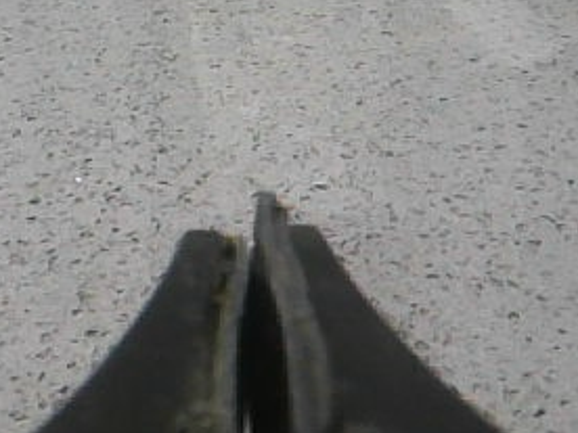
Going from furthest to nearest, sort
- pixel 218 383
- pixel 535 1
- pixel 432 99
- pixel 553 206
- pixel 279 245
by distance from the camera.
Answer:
1. pixel 535 1
2. pixel 432 99
3. pixel 553 206
4. pixel 279 245
5. pixel 218 383

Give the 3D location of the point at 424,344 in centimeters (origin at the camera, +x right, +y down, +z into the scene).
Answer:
(2.8, 2.6, 22.3)

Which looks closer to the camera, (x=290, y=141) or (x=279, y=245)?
(x=279, y=245)

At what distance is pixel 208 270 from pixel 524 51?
234 millimetres

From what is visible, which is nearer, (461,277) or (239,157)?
(461,277)

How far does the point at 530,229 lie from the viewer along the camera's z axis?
245 mm

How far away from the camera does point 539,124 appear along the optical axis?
0.282 m

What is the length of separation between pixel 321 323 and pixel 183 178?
175 mm

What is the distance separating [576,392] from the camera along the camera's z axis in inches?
8.02

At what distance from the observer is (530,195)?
0.841ft

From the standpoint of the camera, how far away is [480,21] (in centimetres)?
33.8

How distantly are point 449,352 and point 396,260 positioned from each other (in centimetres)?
3.0

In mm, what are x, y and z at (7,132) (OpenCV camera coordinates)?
(-81, -24, 291)

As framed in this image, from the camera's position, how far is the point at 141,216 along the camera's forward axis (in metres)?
0.256

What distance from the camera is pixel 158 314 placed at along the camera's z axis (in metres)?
0.097

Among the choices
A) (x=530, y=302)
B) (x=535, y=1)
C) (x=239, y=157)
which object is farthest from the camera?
(x=535, y=1)

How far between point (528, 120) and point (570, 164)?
0.075 feet

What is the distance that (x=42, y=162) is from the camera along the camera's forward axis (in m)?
0.277

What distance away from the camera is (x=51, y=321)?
0.226 meters

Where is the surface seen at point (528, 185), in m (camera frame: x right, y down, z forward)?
(0.059, -0.008, 0.260)

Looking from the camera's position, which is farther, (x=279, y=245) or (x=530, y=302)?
(x=530, y=302)

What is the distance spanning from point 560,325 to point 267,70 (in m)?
0.133

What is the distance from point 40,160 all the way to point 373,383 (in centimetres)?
20.9
